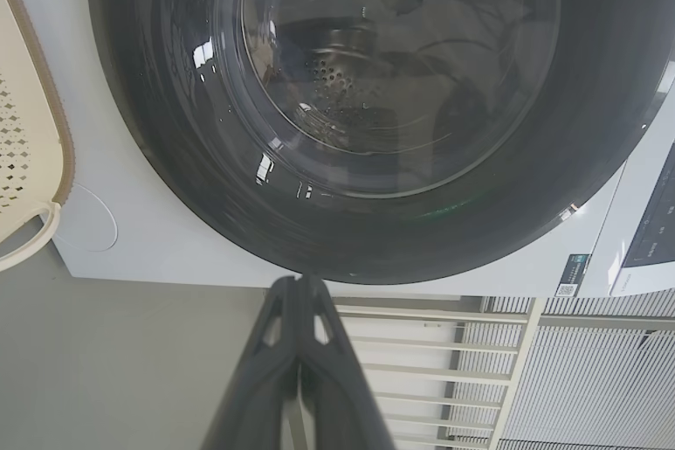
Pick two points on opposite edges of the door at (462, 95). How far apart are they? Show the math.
Real size ≈ 44.9 cm
Opposite edges: (113, 95), (657, 95)
Apparent size = 657 − 113 = 544 px
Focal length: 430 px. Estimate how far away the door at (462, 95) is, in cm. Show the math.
Distance from the camera = focal length × real size / apparent size = 430 × 44.9 / 544 = 35.5 cm
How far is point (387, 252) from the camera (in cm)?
43.9
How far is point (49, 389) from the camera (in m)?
0.564
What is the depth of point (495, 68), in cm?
37.9
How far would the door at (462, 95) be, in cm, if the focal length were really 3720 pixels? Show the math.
Distance from the camera = focal length × real size / apparent size = 3720 × 44.9 / 544 = 307.0 cm
